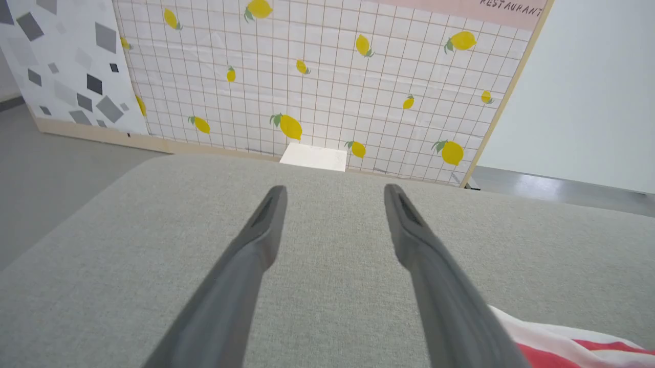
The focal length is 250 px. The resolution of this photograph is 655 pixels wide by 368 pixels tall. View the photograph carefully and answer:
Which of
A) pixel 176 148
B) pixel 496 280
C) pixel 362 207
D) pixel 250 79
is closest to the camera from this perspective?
pixel 496 280

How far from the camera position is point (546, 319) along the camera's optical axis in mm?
225

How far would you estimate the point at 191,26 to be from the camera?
73.8 cm

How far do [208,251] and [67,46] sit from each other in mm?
1066

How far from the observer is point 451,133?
0.840 metres

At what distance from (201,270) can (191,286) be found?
17 mm

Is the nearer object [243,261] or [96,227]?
[243,261]

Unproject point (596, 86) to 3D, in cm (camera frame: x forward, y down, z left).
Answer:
(87.0, -32.3, -100.1)

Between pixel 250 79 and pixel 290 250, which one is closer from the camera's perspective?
pixel 290 250

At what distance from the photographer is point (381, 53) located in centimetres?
73.3

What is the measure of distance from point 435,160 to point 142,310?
2.969 feet

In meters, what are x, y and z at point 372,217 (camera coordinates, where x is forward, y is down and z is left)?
(0.320, 0.055, -0.059)

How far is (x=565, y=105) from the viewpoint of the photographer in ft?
3.013

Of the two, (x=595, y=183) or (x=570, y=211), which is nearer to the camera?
(x=570, y=211)

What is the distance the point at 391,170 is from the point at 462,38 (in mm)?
468

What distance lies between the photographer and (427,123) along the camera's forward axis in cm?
83.2

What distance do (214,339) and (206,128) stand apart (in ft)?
3.249

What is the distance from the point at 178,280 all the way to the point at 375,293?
183 mm

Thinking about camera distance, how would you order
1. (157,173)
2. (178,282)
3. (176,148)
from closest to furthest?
(178,282) → (157,173) → (176,148)

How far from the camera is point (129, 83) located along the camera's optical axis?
0.854m

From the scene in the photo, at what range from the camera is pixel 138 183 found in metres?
0.352

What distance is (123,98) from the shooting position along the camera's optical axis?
89.1 cm

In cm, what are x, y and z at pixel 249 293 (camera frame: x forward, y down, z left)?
(7.1, 3.5, 2.2)
